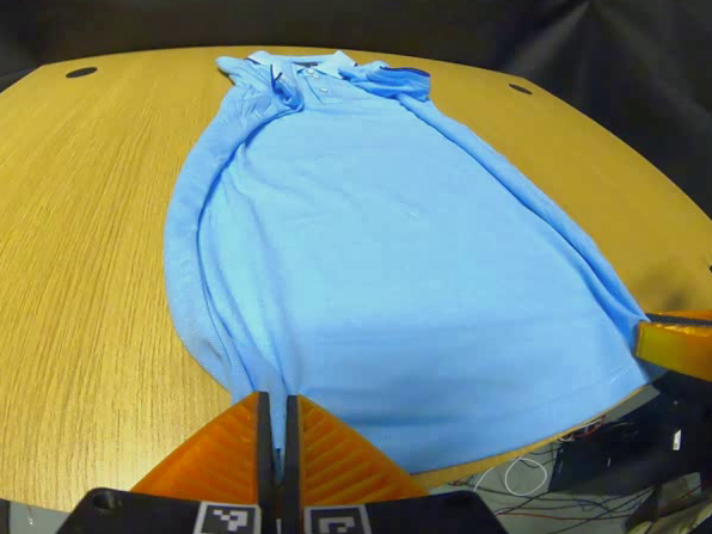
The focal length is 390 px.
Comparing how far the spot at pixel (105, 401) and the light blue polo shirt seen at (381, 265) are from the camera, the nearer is the spot at pixel (105, 401).
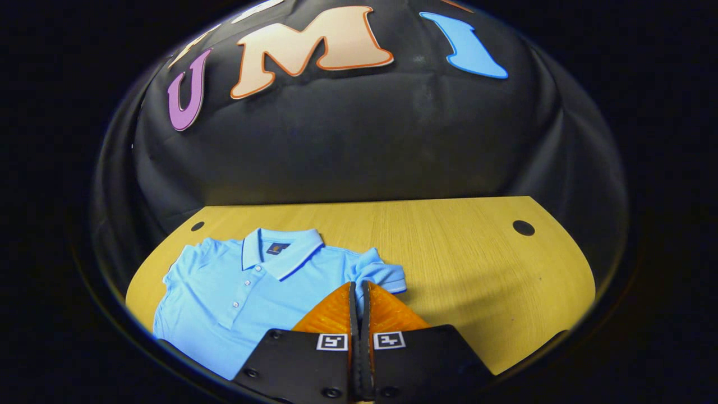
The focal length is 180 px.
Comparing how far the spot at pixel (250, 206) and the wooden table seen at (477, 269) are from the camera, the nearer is the wooden table seen at (477, 269).
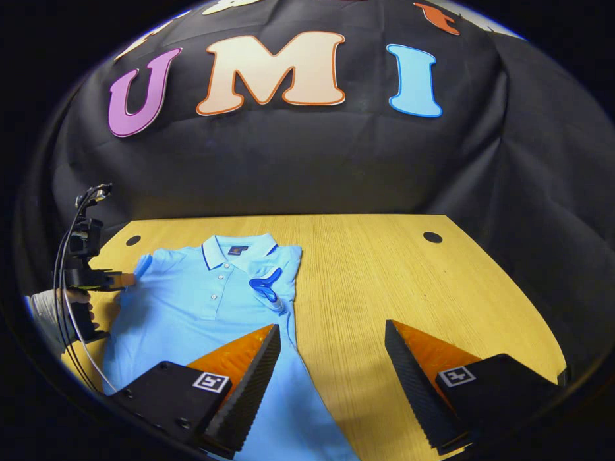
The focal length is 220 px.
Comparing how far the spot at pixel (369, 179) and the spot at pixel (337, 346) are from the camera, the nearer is the spot at pixel (337, 346).
